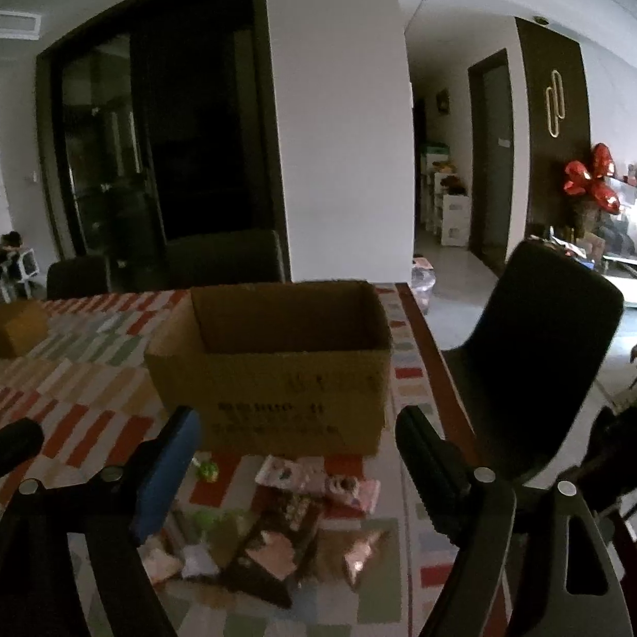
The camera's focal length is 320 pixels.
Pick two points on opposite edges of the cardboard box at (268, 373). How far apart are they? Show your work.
Actual size: about 20.1 cm
Edge pixels: (265, 283), (271, 453)
Apparent size = sqrt((271 - 265)^2 + (453 - 283)^2) = 170 px
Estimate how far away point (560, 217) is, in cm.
178.0
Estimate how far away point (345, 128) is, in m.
1.192
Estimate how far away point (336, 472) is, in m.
0.317
